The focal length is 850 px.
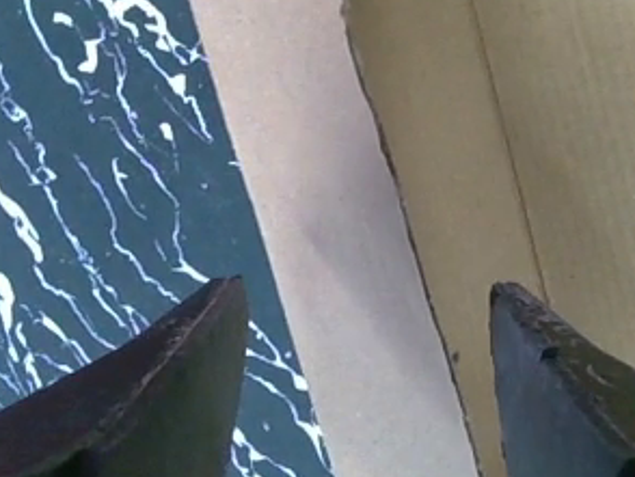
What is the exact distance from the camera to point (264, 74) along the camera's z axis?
0.158 m

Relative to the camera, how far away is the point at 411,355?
0.152 meters

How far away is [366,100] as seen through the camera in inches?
5.42

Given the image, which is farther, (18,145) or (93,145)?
(18,145)

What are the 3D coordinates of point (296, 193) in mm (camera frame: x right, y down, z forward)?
(-4, -9, 164)

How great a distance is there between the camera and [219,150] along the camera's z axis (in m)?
0.309

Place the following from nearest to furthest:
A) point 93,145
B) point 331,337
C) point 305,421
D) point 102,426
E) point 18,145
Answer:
point 102,426 → point 331,337 → point 305,421 → point 93,145 → point 18,145

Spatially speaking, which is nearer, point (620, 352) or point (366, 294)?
point (366, 294)

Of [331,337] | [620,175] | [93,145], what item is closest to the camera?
[331,337]

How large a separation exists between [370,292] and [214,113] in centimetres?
16.5

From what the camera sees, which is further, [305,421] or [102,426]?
[305,421]

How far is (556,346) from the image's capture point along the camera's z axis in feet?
0.344

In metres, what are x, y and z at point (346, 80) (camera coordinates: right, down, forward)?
(0.005, -0.026, 0.140)

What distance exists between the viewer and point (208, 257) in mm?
332

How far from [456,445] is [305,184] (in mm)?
55

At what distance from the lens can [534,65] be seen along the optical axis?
0.729ft

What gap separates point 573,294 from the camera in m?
0.237

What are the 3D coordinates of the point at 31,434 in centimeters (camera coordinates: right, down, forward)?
(-2.5, 1.7, 7.8)

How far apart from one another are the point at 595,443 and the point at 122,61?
0.930 feet

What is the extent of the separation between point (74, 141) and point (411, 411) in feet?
0.812

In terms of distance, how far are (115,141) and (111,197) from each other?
2.6 cm

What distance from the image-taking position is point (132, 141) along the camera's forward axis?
33.8cm

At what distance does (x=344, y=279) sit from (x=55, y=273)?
0.901 feet
